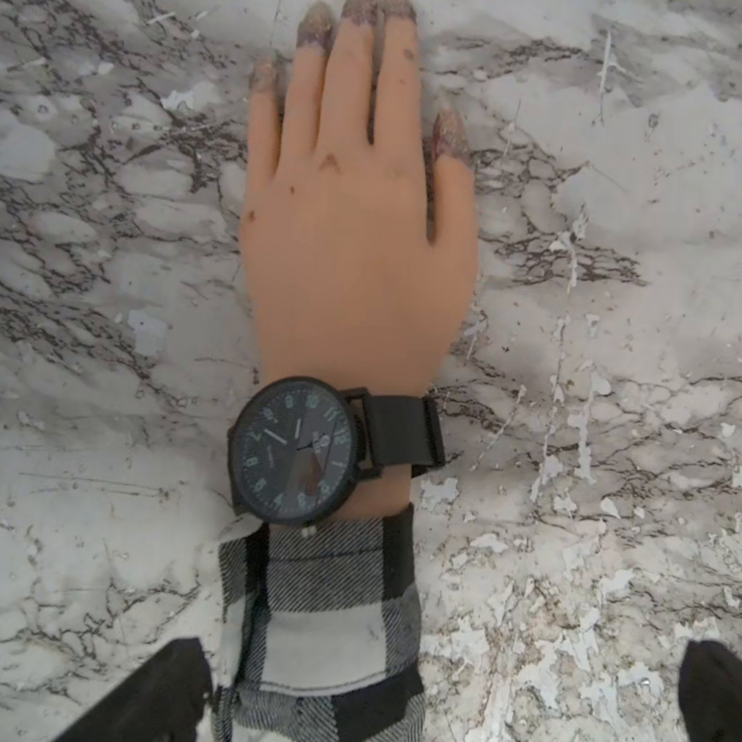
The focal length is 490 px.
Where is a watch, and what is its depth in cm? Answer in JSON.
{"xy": [306, 447], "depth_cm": 14.1}
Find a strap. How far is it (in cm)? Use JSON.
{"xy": [403, 419], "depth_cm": 15.4}
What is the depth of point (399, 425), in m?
0.152
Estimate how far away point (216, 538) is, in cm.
18.4
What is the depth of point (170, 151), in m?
0.197
